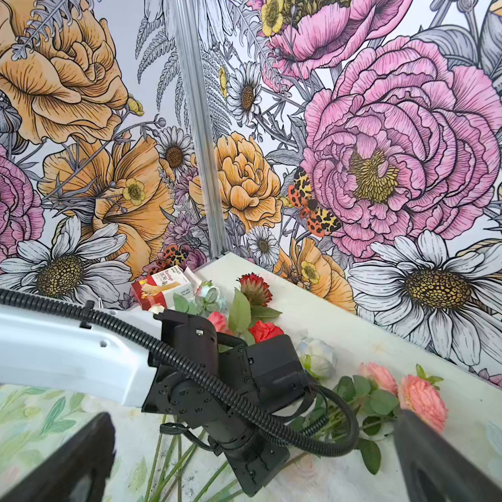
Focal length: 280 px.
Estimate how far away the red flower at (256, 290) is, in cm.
66.1
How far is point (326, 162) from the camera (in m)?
0.572
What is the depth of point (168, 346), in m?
0.221
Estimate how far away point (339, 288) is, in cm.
68.8
